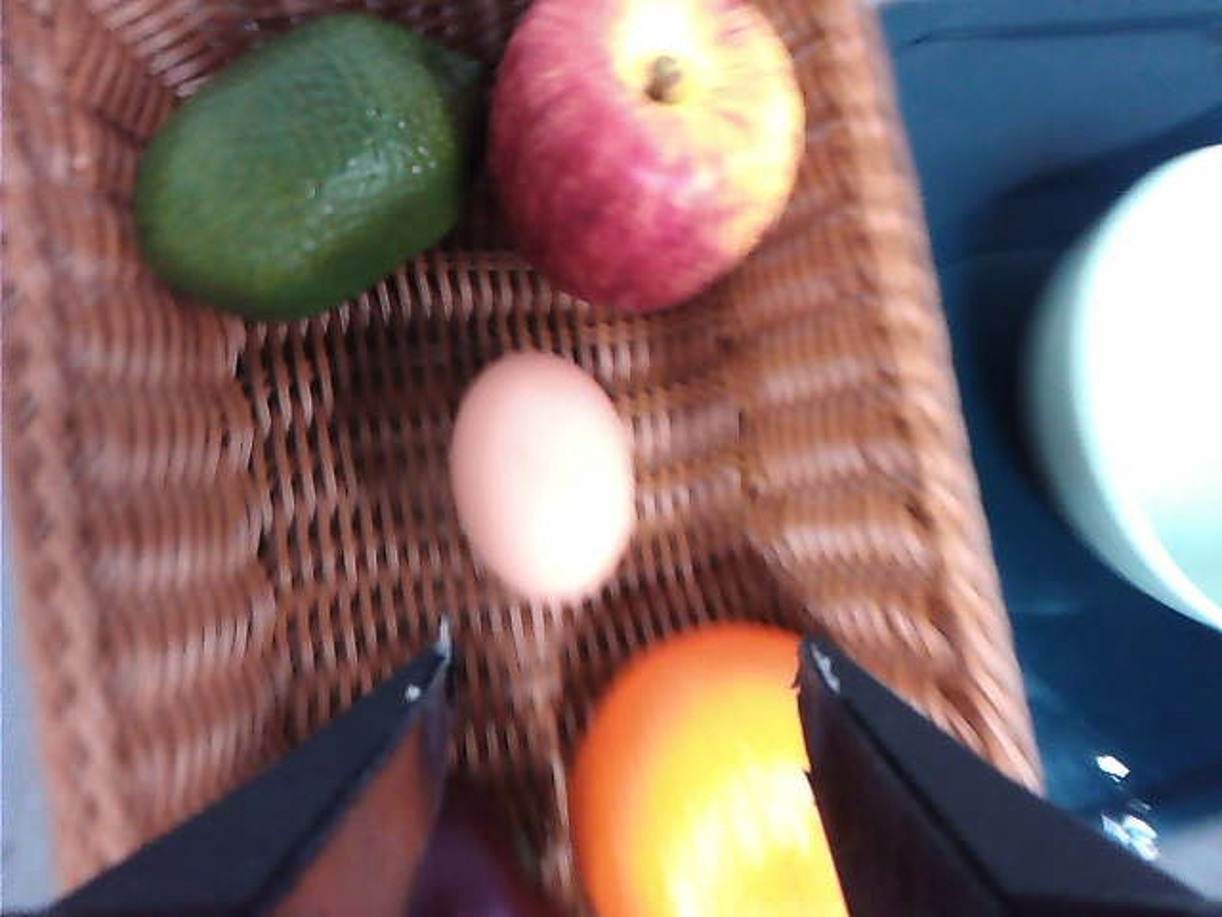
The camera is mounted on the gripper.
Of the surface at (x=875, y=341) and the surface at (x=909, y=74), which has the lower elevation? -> It's the surface at (x=909, y=74).
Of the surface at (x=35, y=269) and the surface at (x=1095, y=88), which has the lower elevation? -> It's the surface at (x=1095, y=88).
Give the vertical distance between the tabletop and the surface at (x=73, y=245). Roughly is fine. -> Its height is 2 in.
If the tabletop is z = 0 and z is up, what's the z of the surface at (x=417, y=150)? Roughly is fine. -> It's 2 in up.
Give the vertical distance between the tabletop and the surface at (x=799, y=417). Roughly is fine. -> Its height is 1 in.
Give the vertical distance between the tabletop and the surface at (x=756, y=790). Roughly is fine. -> It's 3 in up.
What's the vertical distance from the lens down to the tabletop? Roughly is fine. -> The camera is at 10 in.
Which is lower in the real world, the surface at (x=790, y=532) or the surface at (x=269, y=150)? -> The surface at (x=790, y=532) is lower.
